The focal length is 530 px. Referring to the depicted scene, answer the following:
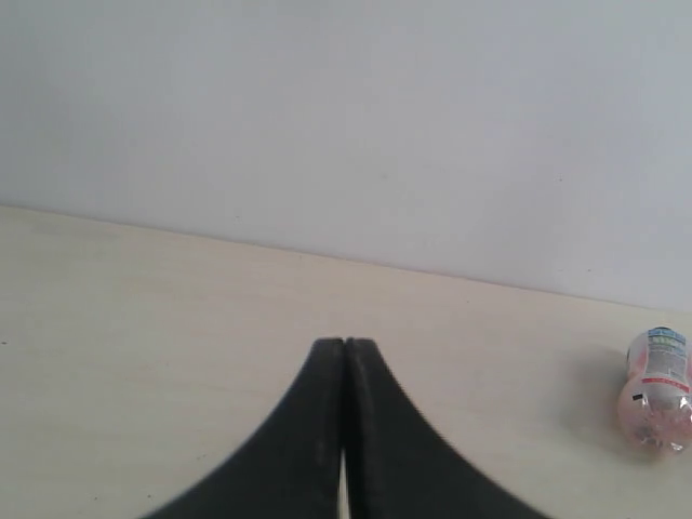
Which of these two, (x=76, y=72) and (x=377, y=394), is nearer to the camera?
(x=377, y=394)

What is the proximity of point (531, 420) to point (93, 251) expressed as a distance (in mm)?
482

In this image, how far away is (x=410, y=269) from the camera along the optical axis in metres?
0.729

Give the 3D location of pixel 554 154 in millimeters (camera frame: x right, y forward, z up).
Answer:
(261, 664, 101)

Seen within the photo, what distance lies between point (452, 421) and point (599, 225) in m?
0.396

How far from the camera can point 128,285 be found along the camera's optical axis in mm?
541

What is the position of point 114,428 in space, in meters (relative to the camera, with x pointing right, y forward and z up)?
(-0.160, 0.375, -0.135)

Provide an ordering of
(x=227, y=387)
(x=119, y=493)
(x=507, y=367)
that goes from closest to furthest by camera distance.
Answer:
(x=119, y=493), (x=227, y=387), (x=507, y=367)

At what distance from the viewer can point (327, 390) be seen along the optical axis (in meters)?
0.091

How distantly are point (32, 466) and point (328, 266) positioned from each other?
0.404 m

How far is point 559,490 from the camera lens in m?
0.412

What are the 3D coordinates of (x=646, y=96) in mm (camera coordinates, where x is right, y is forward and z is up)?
(356, 634, 163)

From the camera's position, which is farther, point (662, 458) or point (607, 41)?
point (607, 41)

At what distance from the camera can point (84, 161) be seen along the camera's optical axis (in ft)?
2.103

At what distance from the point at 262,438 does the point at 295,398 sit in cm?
1.2

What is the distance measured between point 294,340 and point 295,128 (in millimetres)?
256

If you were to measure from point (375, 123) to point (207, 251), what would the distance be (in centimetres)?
25.5

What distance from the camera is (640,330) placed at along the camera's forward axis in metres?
0.710

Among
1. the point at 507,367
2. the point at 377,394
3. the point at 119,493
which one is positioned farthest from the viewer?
the point at 507,367

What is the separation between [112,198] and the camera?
0.665 metres

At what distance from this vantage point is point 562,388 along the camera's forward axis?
1.778 feet

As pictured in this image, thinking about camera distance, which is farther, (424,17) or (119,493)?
(424,17)

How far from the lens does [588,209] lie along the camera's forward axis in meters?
0.702
